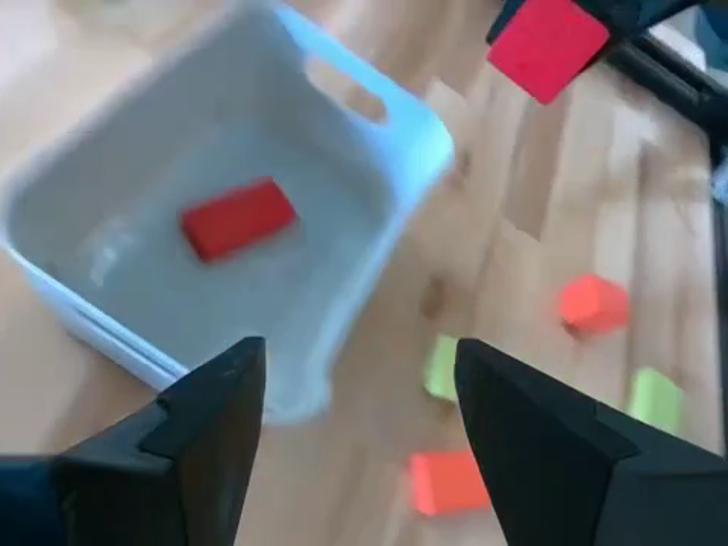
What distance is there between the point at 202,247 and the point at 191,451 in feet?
0.725

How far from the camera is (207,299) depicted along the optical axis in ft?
0.859

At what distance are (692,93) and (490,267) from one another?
0.406 meters

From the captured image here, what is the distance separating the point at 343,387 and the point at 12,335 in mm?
168

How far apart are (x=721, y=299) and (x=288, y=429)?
0.421 metres

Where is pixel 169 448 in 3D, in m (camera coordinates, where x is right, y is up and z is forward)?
(-0.024, -0.022, 0.058)

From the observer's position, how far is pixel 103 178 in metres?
0.226

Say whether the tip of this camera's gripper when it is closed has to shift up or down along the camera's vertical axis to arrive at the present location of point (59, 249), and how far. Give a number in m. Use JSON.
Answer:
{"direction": "up", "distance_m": 0.032}

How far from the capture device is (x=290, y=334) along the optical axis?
274mm

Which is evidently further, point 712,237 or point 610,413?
point 712,237

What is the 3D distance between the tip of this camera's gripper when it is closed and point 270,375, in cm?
16.1

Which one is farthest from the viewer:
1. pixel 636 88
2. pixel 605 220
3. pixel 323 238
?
pixel 636 88

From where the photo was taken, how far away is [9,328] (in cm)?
21.7

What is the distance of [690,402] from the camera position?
1.278 ft

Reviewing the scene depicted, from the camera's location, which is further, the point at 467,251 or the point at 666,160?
the point at 666,160

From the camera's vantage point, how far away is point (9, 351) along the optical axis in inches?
8.41

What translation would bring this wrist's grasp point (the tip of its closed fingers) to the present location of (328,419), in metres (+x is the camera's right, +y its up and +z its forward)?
(-0.021, -0.059, 0.154)

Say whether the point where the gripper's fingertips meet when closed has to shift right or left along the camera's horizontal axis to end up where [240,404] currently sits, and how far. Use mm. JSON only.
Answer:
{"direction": "left", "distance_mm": 22}

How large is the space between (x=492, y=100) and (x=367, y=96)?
130mm

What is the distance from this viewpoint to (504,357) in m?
0.097

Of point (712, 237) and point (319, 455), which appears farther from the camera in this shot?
point (712, 237)

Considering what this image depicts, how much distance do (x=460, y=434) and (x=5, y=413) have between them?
0.775 feet

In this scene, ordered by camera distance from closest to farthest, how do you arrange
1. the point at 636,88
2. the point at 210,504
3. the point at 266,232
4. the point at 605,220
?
the point at 210,504, the point at 266,232, the point at 605,220, the point at 636,88

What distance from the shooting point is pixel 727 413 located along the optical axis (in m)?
0.400

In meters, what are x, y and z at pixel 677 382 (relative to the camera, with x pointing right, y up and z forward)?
(0.239, -0.084, 0.392)

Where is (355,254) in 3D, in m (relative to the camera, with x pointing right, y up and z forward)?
(-0.006, 0.012, 0.315)

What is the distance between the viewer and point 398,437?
27.7cm
